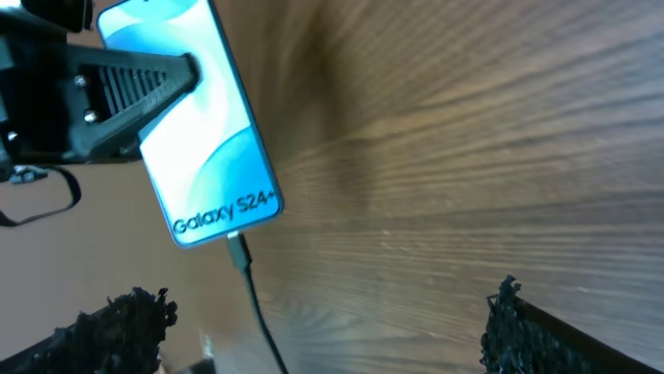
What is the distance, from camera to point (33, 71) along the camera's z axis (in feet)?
0.61

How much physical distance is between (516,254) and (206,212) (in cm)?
18.1

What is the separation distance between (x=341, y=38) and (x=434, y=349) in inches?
9.73

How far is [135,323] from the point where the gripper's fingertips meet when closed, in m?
0.05

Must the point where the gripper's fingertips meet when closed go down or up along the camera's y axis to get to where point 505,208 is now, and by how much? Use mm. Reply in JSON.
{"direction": "up", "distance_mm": 22}

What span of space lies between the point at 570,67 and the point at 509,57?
0.093 feet

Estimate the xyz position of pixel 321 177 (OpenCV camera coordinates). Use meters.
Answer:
(-0.007, -0.008, 0.321)

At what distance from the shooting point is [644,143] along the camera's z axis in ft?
0.45

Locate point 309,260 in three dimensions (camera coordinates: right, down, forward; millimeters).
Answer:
(-21, 81, 366)

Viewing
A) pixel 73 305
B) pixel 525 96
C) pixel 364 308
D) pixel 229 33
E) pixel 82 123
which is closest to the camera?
pixel 525 96

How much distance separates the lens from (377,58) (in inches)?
9.45

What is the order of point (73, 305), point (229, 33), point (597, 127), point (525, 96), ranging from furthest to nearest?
point (73, 305) → point (229, 33) → point (525, 96) → point (597, 127)

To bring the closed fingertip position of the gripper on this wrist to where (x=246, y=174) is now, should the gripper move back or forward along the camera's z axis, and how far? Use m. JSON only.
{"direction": "forward", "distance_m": 0.105}

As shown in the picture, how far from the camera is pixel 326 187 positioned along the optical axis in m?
0.32

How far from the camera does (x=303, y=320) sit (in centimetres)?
40.6

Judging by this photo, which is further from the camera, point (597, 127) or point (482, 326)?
point (482, 326)

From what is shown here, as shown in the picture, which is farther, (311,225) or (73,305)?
(73,305)

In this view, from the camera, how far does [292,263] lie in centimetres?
40.1

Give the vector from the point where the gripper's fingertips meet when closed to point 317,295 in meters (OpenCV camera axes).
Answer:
(-0.012, 0.085, 0.273)

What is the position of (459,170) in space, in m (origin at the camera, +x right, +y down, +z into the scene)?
(0.079, -0.009, 0.205)

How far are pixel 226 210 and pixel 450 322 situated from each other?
168 millimetres

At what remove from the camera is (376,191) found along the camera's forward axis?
26.6cm

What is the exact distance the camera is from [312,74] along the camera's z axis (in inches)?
11.93

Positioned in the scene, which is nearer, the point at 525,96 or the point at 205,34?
the point at 525,96

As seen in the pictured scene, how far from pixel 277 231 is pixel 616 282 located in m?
0.33

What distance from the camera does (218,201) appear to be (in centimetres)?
20.3

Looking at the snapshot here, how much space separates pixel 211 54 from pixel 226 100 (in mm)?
28
